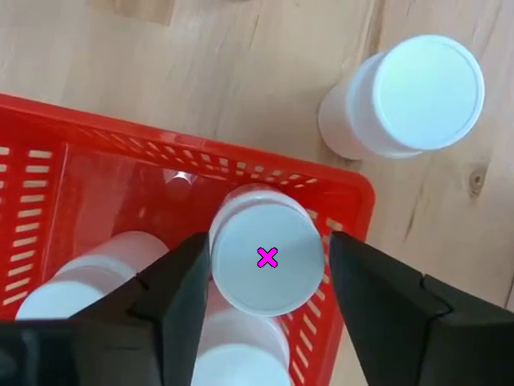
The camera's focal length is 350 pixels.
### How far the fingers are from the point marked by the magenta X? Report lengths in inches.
0.2 in.

